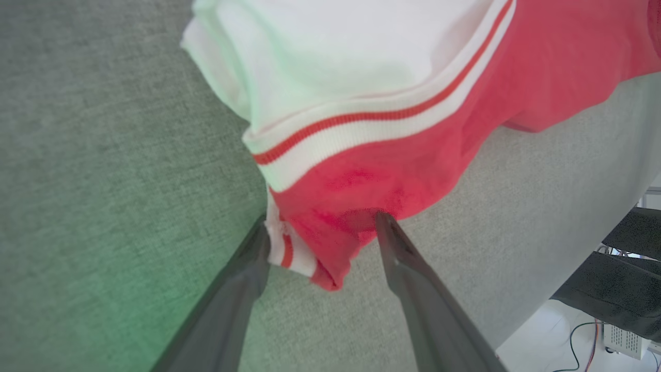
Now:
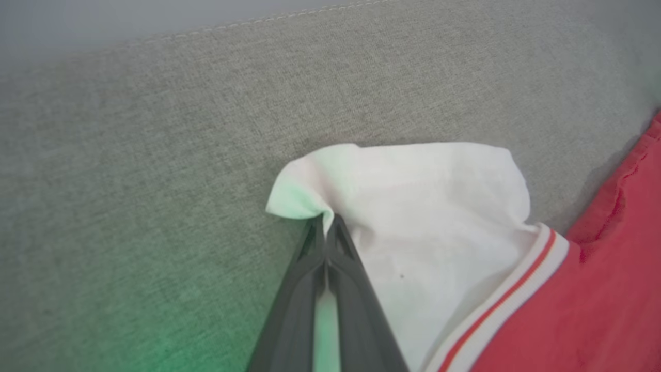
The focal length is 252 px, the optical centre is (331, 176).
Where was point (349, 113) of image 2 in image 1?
out of view
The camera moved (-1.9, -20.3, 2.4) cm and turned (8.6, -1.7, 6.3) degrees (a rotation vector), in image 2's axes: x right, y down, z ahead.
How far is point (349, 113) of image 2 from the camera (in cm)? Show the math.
Same point in image 1: out of view, so can't triangulate
Depth ≈ 13.6 cm
